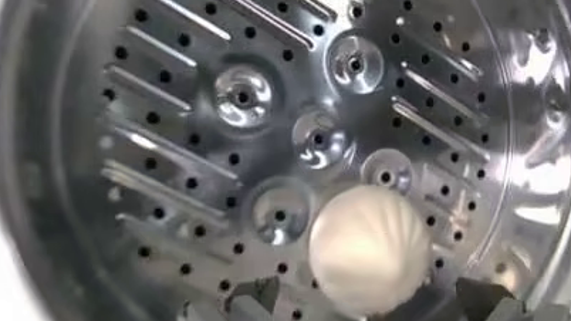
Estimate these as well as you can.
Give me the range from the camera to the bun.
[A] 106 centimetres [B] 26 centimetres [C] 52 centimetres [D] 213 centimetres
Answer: [B] 26 centimetres
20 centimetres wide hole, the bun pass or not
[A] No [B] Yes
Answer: [B] Yes
